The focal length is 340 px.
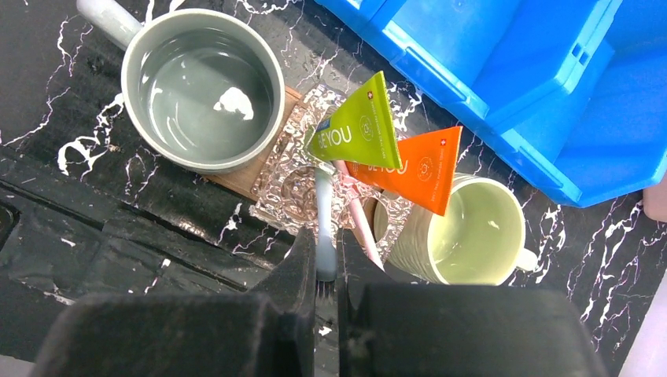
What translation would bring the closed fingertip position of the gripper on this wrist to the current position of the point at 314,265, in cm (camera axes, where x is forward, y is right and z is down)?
(-4.7, 0.2, 0.4)

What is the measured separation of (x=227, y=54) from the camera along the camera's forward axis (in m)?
0.241

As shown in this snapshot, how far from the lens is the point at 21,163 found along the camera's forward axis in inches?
10.48

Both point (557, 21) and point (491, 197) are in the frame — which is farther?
point (557, 21)

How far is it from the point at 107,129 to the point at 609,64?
571mm

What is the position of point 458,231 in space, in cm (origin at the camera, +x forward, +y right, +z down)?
(32.9, 12.0, 3.8)

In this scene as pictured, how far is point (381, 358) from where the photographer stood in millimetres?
35

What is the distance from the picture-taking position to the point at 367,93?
169 millimetres

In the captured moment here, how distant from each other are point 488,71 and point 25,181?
43.9cm

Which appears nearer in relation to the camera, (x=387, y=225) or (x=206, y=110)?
(x=387, y=225)

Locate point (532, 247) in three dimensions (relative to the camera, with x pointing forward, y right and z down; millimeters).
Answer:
(425, 249, 69)

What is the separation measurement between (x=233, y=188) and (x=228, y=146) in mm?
35

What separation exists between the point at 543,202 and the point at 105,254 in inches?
18.93

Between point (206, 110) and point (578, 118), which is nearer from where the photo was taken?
point (206, 110)

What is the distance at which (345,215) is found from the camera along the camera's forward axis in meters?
0.236

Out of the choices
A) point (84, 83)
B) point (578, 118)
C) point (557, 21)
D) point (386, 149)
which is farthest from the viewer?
point (578, 118)

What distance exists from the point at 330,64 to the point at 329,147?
0.491 ft

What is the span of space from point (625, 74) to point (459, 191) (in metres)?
0.289

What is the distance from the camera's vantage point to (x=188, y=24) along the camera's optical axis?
19.6cm

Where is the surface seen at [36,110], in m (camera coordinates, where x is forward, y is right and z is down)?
(0.263, -0.232, -0.064)

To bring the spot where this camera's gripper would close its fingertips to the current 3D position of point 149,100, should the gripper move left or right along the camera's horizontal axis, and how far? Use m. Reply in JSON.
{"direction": "left", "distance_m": 0.112}

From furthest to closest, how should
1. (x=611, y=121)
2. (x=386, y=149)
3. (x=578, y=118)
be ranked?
1. (x=578, y=118)
2. (x=611, y=121)
3. (x=386, y=149)

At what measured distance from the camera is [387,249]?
0.243 meters

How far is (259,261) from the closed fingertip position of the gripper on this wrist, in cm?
19.5

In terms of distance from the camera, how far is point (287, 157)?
0.218m

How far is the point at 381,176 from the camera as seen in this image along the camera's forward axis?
219 millimetres

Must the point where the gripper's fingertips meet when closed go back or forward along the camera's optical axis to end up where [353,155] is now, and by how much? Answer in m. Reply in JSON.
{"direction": "forward", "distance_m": 0.048}
